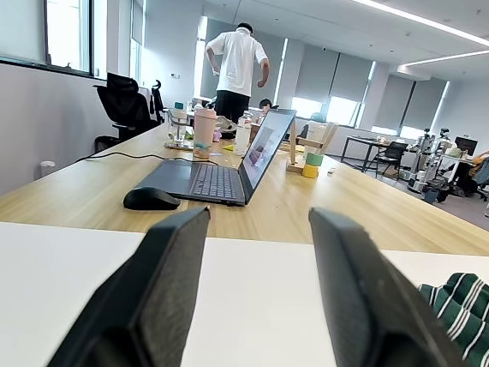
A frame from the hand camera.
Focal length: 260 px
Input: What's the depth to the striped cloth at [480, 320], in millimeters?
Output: Somewhere near 254 mm.
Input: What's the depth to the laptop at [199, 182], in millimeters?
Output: Somewhere near 611 mm.
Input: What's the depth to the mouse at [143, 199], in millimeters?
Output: Somewhere near 442 mm.
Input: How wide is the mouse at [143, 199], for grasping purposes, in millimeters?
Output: roughly 40 mm
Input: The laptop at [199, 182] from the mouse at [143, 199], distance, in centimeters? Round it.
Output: My estimate is 18 cm.
